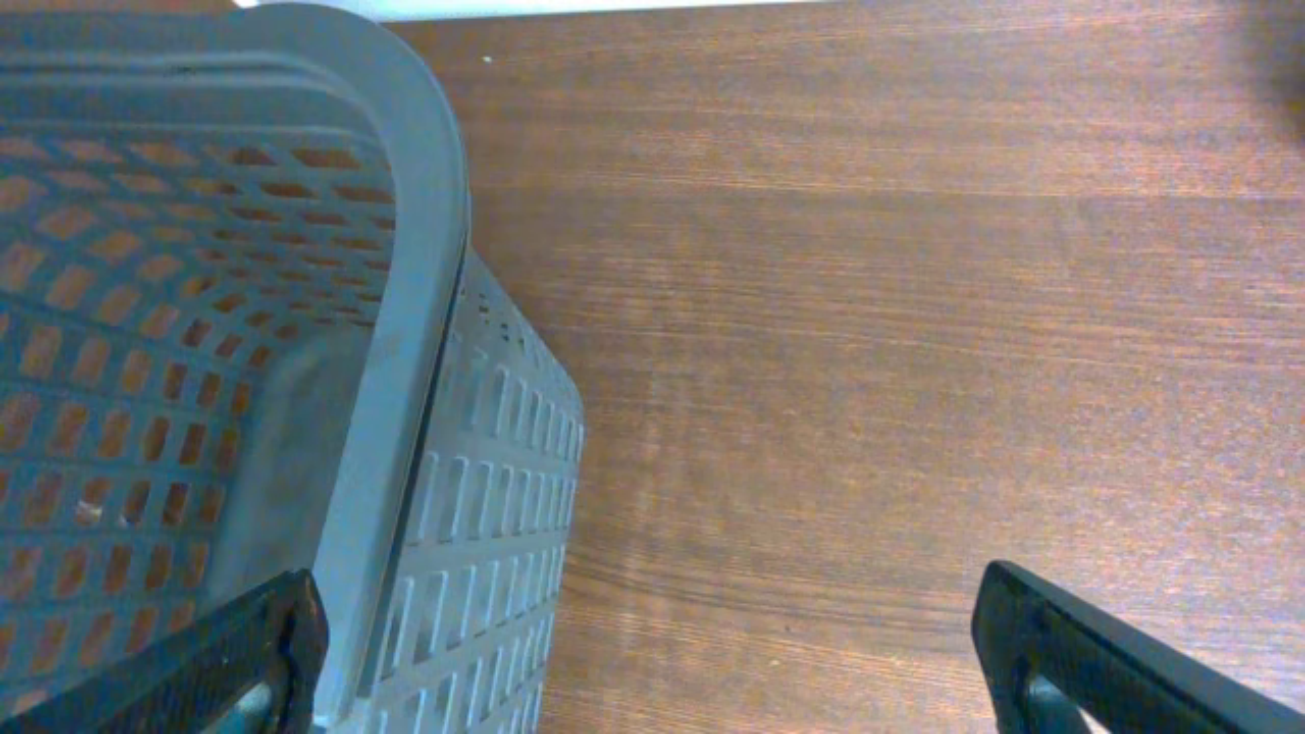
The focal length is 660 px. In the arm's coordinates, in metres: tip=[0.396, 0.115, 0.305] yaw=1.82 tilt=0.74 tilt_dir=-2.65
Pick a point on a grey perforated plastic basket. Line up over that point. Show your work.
Grey perforated plastic basket: pixel (292, 400)
Where the gripper would land: (764, 557)
Offset right in the picture ≈ -0.305 m
Offset up in the picture ≈ 0.096 m
Picture right, in the arm's axes = (cos(yaw), sin(yaw)) = (cos(1.82), sin(1.82)) = (-0.247, 0.969)
Picture up, in the arm's axes = (-sin(yaw), cos(yaw)) = (-0.969, -0.247)
Move = offset right × picture right + offset up × picture up = -0.305 × (-0.247, 0.969) + 0.096 × (-0.969, -0.247) = (-0.018, -0.319) m
New position = tip + move = (0.396, 0.115) + (-0.018, -0.319) = (0.378, -0.204) m
Distance to move = √((-0.018)² + (-0.319)²) = 0.320 m
Already lined up (within 0.02 m)? 0.320 ≥ 0.02, so no
